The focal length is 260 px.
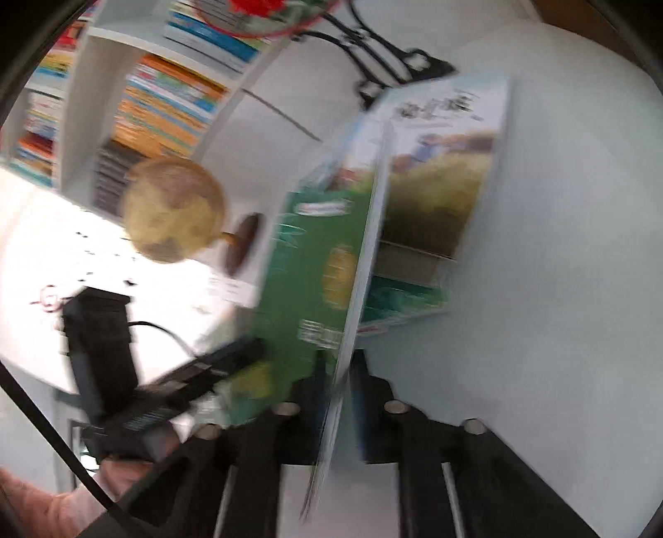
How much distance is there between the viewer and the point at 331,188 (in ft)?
0.79

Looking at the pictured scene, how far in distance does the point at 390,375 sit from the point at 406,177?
0.15 m

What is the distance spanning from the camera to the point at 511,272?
12.1 cm

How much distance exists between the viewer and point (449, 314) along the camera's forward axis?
0.14 metres

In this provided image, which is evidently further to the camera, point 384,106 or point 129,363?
point 384,106

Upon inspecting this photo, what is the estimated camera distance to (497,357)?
11.3cm

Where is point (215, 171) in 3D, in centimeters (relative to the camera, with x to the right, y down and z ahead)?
(-24.6, -25.0, 43.9)

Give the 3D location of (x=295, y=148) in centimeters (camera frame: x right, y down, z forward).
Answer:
(-7.4, -26.8, 41.5)

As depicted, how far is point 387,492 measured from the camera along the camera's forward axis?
0.12m

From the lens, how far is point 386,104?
0.775ft

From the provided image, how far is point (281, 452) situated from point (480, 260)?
14.6 centimetres

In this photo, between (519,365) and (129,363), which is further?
(129,363)

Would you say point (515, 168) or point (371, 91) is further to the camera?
point (371, 91)

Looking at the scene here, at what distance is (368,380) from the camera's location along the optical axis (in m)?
0.10

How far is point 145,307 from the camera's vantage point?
1.36 metres

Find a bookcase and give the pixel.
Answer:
(136, 95)

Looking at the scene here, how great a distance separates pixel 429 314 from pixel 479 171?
4.05 inches

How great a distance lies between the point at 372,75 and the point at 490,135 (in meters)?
0.21

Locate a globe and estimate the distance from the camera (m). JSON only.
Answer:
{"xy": [173, 211], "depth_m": 0.308}
